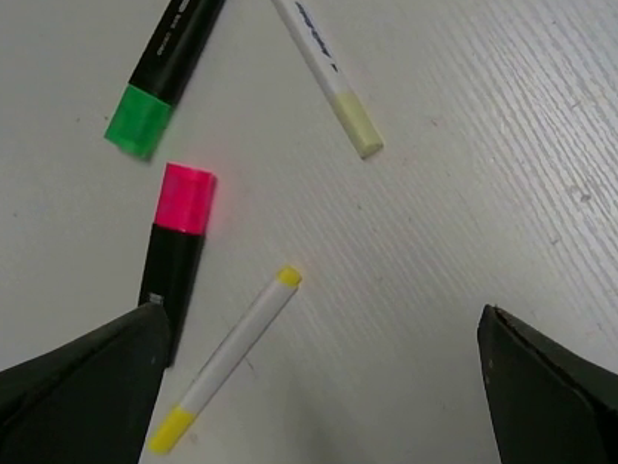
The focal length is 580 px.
Measured from the camera, the pink marker at <177, 249> is two hundred ninety-nine millimetres away.
The straight-line distance between the pink marker at <177, 249> and the spot at <486, 148> is one hundred fifty-nine millimetres.
For the spot at <486, 148> versus the spot at <74, 200>, closer to the camera is the spot at <486, 148>.
The spot at <513, 141> has a depth from the camera of two hundred fifty-seven millimetres.
